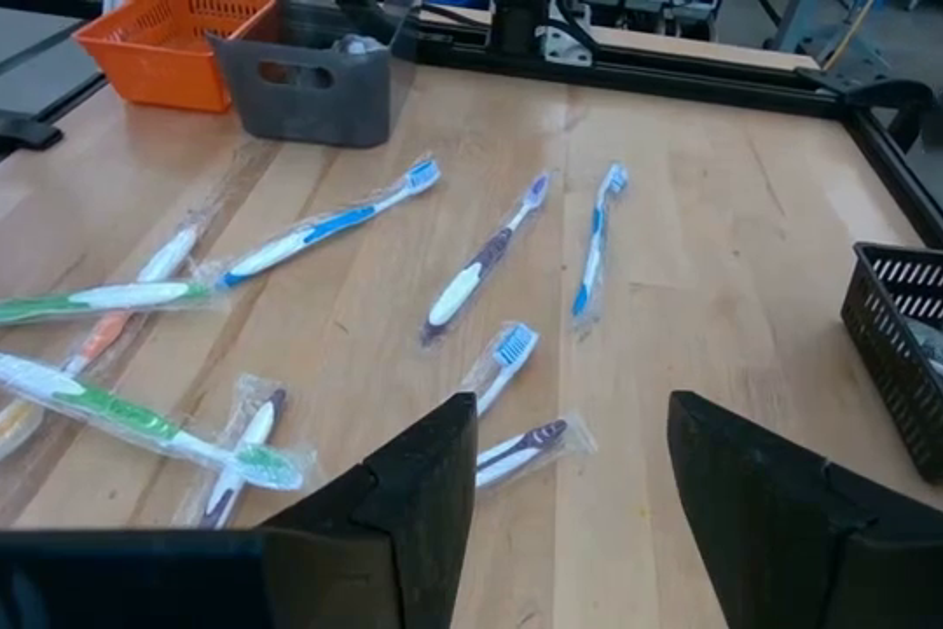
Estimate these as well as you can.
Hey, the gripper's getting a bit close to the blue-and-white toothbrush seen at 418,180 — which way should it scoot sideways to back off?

right

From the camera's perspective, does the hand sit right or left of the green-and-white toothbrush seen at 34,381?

right

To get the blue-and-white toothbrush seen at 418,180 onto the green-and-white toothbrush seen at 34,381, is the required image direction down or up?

down

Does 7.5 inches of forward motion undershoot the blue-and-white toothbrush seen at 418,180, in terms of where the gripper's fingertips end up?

yep

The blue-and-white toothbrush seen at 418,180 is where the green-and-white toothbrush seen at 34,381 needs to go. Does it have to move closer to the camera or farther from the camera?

farther

